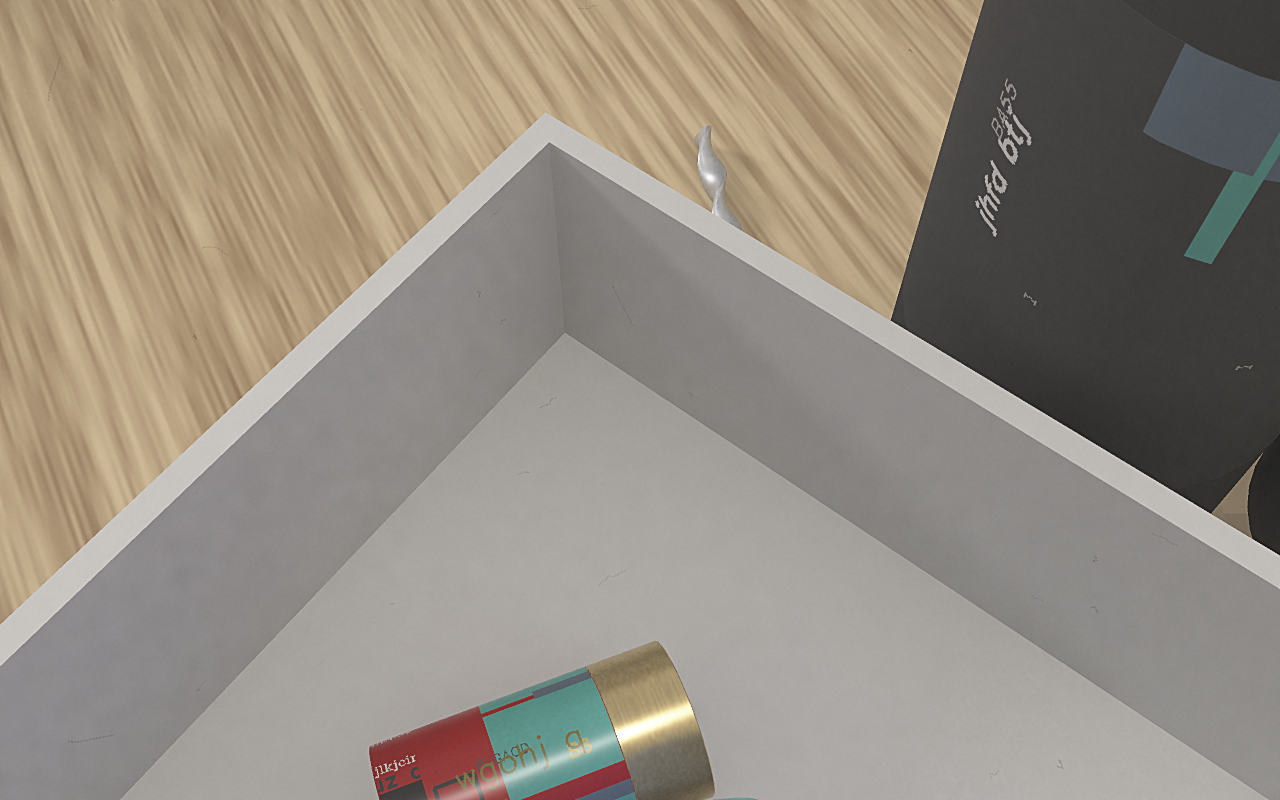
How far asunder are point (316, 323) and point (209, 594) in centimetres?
9.8

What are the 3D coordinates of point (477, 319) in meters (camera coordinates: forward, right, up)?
(0.298, -0.036, 0.018)

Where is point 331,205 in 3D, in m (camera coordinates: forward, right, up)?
(0.366, -0.083, 0.052)

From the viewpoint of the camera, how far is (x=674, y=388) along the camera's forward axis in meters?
0.325

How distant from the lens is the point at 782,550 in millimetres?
313

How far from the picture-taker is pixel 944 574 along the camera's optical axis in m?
0.305

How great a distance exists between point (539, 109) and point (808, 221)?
83 millimetres

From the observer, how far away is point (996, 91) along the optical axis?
0.744ft

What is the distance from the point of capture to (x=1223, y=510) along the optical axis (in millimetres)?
320

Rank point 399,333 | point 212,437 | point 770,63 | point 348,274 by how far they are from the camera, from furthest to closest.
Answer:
point 770,63 → point 348,274 → point 399,333 → point 212,437

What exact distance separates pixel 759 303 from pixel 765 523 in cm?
6.5

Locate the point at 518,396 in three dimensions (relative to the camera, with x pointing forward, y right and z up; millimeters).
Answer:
(333, -30, 1)

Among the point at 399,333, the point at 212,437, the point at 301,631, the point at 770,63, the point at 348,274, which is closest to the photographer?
the point at 212,437

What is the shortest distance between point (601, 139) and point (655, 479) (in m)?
0.108

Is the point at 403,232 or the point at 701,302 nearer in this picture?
the point at 701,302

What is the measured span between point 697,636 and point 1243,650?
0.365 feet

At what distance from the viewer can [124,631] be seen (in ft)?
0.817

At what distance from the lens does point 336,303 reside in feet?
1.149

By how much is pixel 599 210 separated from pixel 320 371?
0.228ft

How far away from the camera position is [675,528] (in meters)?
0.315

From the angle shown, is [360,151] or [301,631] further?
[360,151]

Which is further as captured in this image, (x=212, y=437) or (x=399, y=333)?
(x=399, y=333)

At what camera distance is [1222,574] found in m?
0.238
